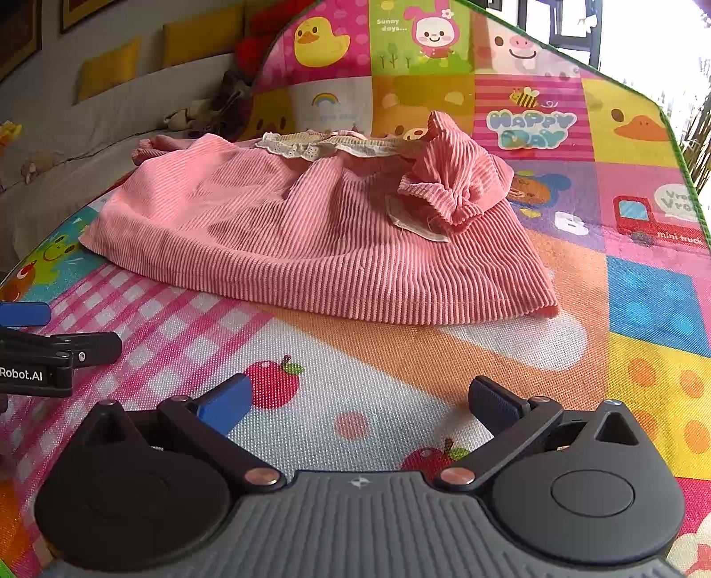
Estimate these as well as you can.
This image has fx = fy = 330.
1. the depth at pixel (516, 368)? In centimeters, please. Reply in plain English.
The distance from the camera to pixel (516, 368) is 16.2 centimeters.
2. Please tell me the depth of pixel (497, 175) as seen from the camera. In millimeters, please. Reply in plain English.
The range from the camera to pixel (497, 175) is 257 millimeters.
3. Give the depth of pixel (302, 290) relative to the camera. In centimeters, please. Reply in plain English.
Pixel (302, 290) sits 19.6 centimeters from the camera.
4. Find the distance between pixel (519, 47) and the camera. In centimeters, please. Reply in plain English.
The depth of pixel (519, 47) is 41.5 centimeters.
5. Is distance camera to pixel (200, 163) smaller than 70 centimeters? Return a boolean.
true
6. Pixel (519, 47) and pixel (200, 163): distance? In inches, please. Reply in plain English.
A string stretched from pixel (519, 47) to pixel (200, 163) would measure 22.1 inches.
